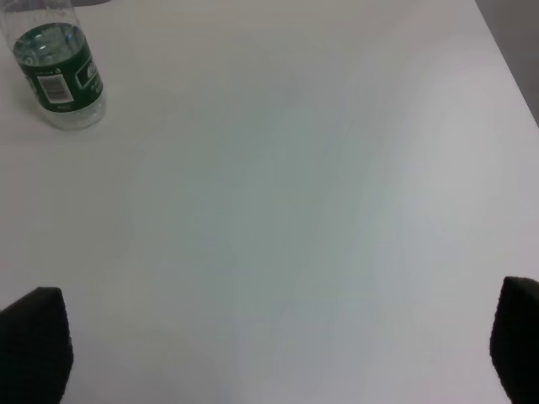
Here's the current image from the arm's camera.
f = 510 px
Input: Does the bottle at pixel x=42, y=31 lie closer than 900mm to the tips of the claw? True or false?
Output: true
